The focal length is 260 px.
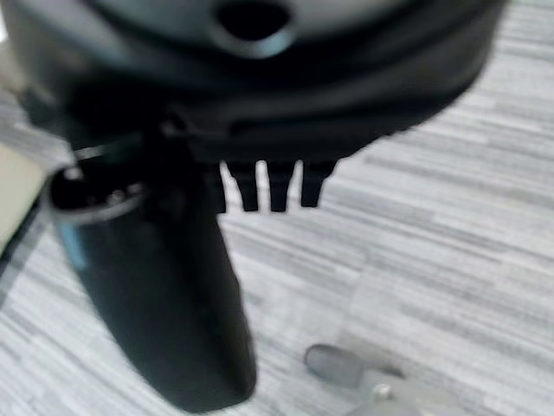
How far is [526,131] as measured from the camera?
2.088 feet

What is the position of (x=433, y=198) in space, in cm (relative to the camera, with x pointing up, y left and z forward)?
(4.3, -37.7, 62.7)

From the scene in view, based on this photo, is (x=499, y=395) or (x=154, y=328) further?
(x=499, y=395)

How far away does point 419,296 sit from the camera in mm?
572

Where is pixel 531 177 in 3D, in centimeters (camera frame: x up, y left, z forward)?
(9.2, -59.2, 60.1)

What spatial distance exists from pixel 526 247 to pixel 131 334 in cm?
75.5

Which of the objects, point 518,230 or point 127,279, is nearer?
point 127,279

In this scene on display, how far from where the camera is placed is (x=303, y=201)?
15.3 cm

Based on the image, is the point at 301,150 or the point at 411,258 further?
the point at 411,258

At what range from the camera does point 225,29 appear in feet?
0.139

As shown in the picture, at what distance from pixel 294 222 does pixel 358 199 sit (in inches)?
6.74

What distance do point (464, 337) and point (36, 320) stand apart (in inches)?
43.53

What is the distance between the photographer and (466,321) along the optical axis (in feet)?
1.789

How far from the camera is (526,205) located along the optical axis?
58.4cm

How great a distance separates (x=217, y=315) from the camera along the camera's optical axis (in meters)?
0.080

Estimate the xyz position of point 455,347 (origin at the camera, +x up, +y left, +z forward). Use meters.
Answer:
(-0.266, -0.368, 0.535)

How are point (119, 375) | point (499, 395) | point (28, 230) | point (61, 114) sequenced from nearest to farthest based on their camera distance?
1. point (61, 114)
2. point (499, 395)
3. point (119, 375)
4. point (28, 230)

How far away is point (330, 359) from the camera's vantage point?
53.8 cm

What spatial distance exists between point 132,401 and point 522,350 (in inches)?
33.51

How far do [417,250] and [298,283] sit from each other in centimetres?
28.6

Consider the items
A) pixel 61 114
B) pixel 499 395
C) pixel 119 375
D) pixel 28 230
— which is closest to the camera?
pixel 61 114

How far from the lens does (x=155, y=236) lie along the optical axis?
0.061 metres

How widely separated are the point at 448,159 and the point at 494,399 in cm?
51.6
